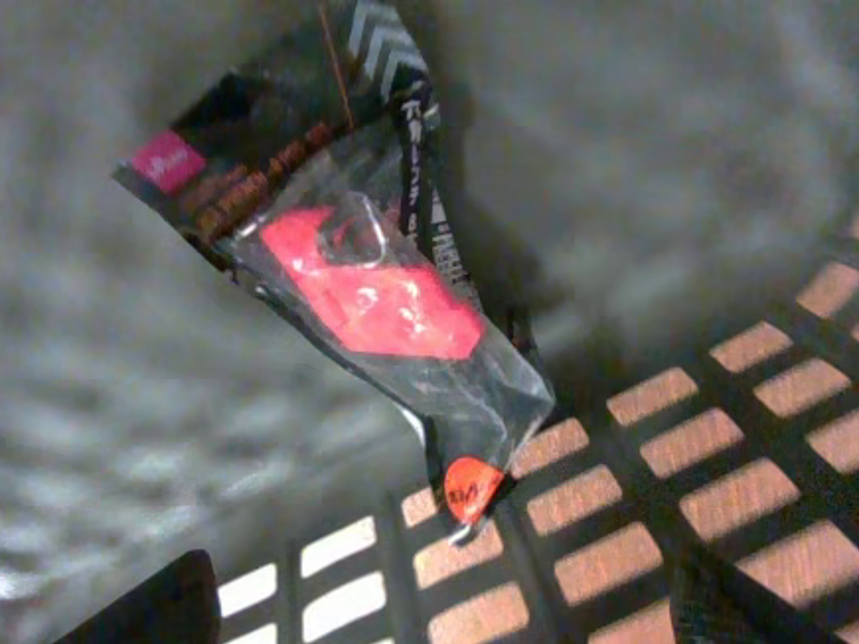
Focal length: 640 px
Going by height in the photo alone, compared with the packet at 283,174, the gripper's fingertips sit lower.
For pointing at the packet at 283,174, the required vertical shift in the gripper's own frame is up.
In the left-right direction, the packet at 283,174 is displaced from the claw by 42 mm to the left.
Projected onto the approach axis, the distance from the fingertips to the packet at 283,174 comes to 97 mm.
